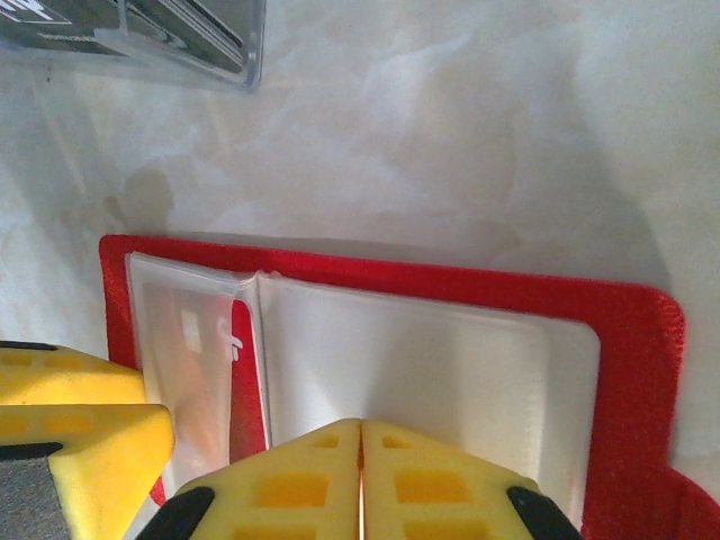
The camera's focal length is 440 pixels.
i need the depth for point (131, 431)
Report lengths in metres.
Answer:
0.115 m
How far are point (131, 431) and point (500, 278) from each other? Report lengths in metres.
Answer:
0.101 m
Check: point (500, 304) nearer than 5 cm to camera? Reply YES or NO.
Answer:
NO
